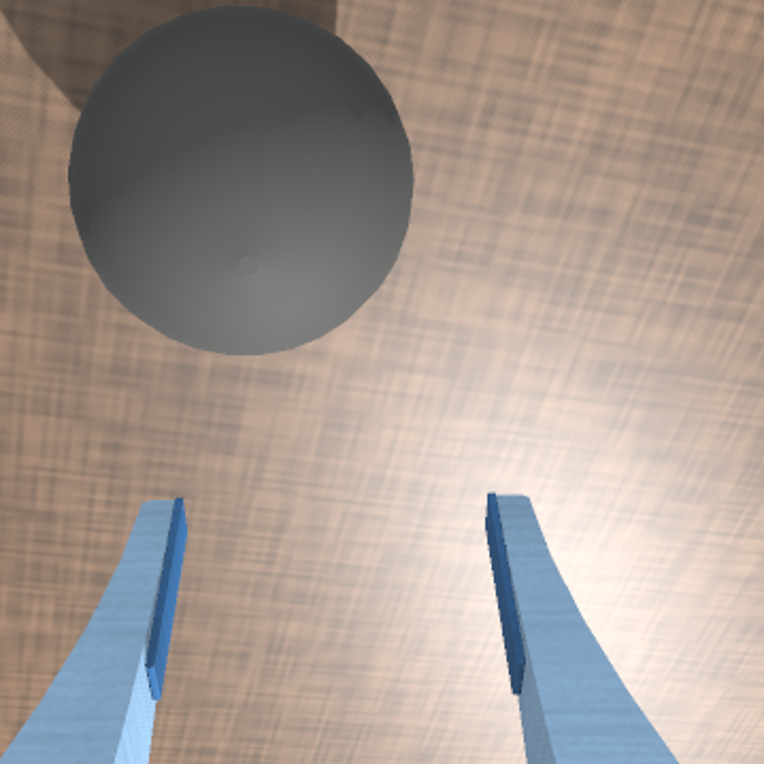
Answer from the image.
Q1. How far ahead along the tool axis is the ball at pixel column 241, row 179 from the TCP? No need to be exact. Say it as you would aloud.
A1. Seven centimetres

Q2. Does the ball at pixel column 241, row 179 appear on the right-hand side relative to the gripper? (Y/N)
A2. N

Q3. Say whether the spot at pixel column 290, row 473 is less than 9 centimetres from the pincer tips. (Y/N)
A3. N

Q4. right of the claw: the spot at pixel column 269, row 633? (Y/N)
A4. N

